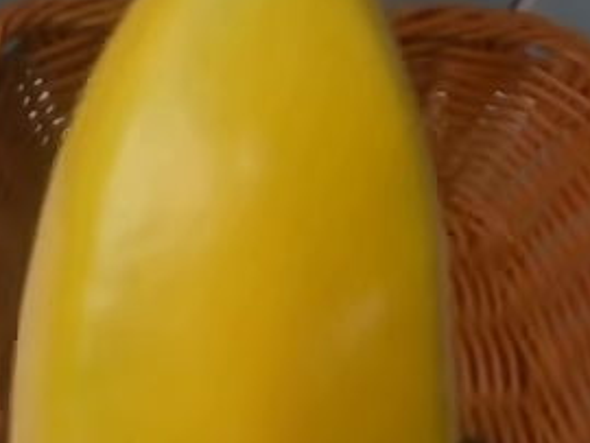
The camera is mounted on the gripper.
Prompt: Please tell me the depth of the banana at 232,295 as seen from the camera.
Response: Somewhere near 80 millimeters.

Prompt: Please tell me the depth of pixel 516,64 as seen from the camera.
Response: Somewhere near 392 millimeters.

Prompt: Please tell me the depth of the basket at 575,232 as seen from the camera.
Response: Somewhere near 385 millimeters.

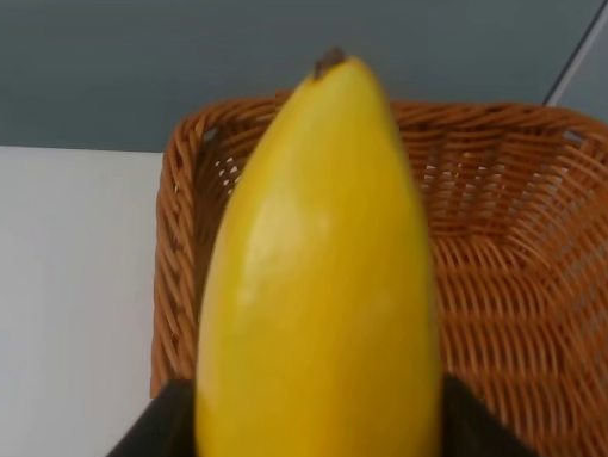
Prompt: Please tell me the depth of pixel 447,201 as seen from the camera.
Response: Somewhere near 325 millimeters.

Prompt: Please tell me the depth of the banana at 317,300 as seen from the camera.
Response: Somewhere near 80 millimeters.

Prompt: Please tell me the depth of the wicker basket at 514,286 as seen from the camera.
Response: Somewhere near 319 millimeters.

